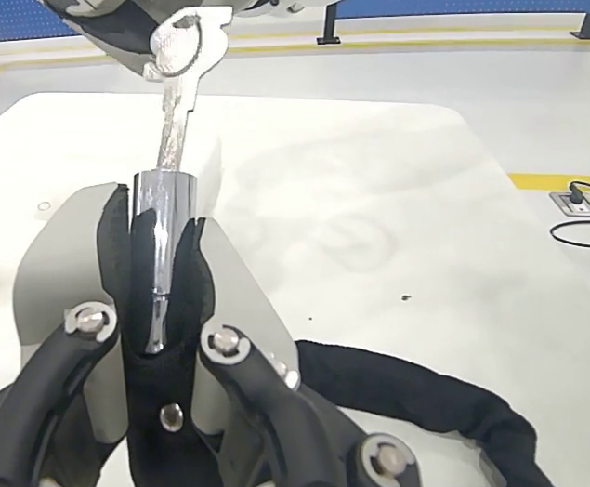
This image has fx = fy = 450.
1. From where the camera is, is the point at column 489, row 26 the more distant one compared to the point at column 52, row 288?
A) Yes B) No
A
2. In three-dimensional space, how far apart are the point at column 489, row 26 and the point at column 177, row 332?
A) 6.46 m B) 3.50 m
B
3. Depth of the point at column 323, row 48 minus depth of the point at column 177, row 332?
A) 2.76 m B) 1.90 m
A
